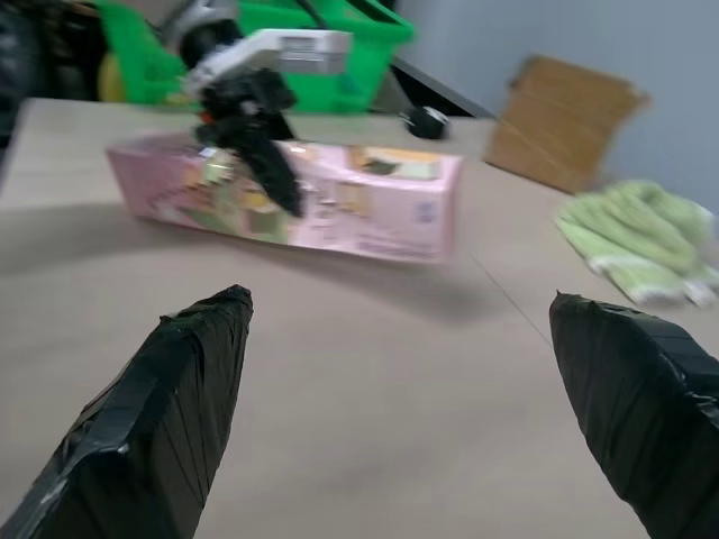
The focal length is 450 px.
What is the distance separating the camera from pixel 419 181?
299mm

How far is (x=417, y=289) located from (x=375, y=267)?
0.128 feet

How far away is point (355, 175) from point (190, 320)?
9.42 inches

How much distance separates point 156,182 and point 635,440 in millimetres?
345

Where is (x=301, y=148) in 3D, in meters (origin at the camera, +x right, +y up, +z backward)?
(-0.039, 0.087, -0.310)

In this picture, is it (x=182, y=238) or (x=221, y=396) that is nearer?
(x=221, y=396)

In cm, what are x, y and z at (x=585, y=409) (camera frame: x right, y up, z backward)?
(4.2, -2.5, -8.1)

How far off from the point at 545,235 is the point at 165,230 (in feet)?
1.24

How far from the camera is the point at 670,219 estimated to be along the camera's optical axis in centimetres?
42.1

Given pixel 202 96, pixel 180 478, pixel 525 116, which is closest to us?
pixel 180 478

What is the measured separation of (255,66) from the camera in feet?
0.93

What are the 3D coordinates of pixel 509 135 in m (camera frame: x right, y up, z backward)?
(0.198, 0.178, -0.571)

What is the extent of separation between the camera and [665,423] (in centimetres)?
6.1

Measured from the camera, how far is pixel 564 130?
0.54 meters

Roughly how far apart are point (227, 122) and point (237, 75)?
1.21 inches

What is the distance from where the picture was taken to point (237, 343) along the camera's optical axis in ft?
0.30

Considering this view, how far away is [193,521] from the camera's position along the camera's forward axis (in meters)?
0.07

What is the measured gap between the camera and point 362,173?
0.30 m

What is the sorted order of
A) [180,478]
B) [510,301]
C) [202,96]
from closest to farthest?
[180,478]
[202,96]
[510,301]

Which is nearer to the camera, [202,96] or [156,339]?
[156,339]

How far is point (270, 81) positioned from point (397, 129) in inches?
14.94

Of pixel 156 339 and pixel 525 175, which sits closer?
pixel 156 339

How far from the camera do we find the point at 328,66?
0.946 feet
